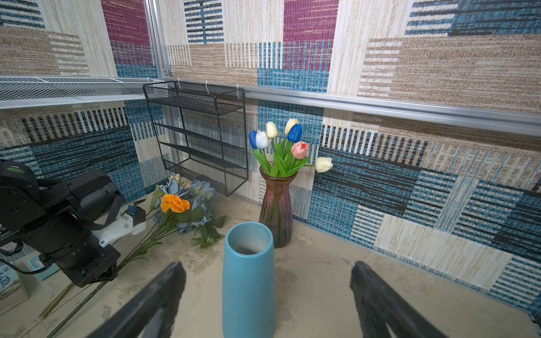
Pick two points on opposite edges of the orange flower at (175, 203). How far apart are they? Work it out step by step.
Physical span ≈ 7.0 cm
Edge pixels: (161, 203), (189, 203)
Span in the image = 189 − 161 = 28 px
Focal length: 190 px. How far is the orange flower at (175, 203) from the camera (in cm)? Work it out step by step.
Depth = focal length × physical span ÷ span in the image = 190 × 7.0 ÷ 28 = 47.5 cm
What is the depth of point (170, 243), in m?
0.55
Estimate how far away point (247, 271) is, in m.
0.26
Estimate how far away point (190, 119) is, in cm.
76.9
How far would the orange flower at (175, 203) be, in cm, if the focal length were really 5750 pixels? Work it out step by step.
Depth = focal length × physical span ÷ span in the image = 5750 × 7.0 ÷ 28 = 1437.5 cm
